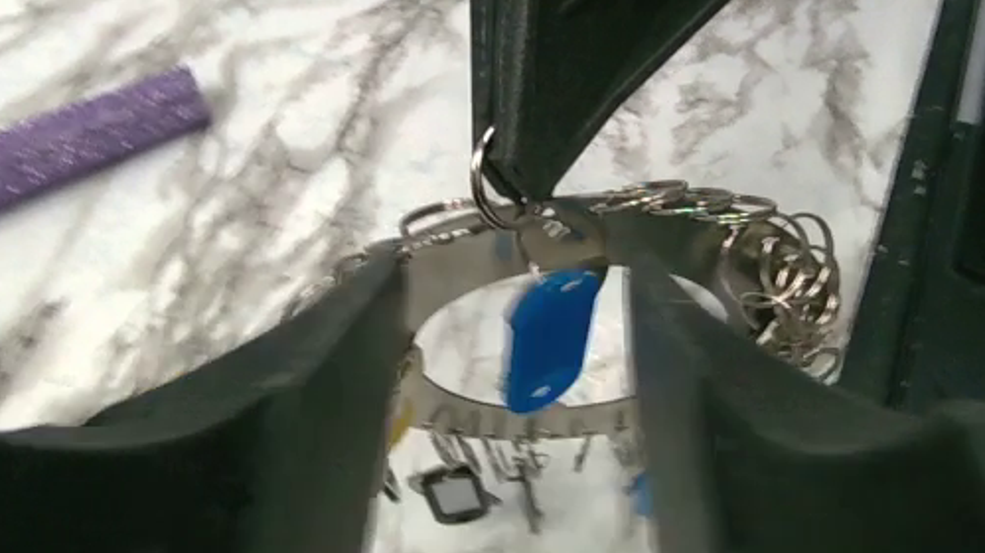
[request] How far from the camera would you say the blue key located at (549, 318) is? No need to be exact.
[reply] Roughly 0.16 m
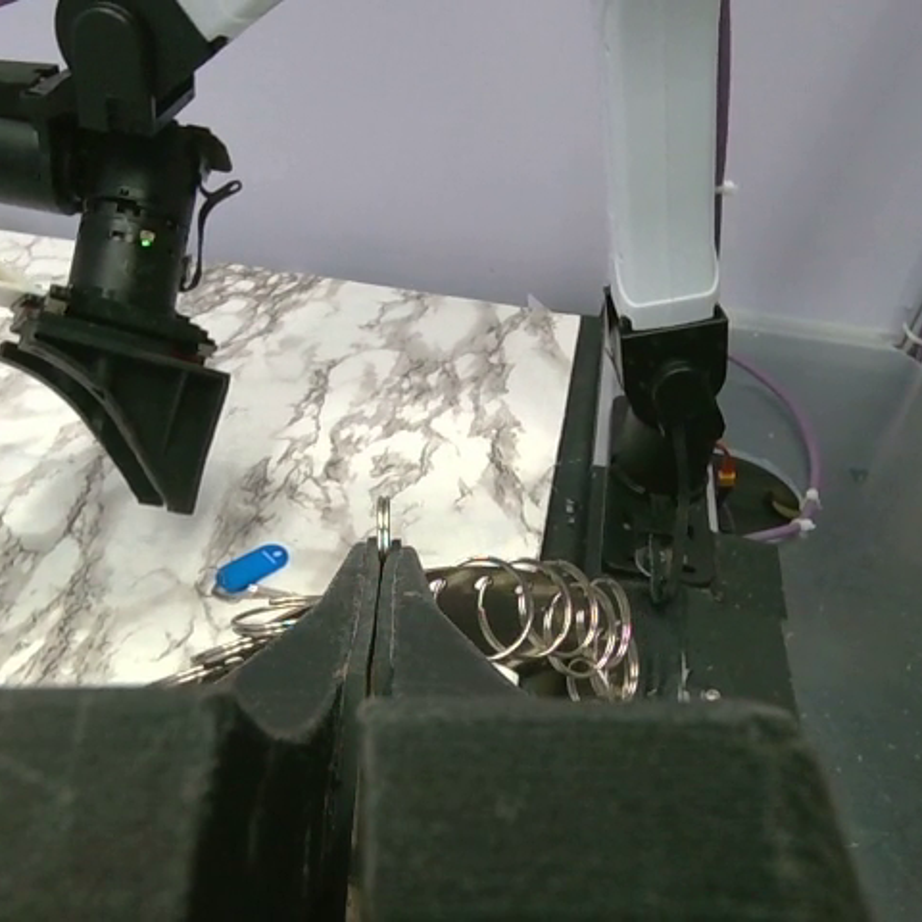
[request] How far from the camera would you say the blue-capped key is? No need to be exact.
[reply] Roughly 0.47 m
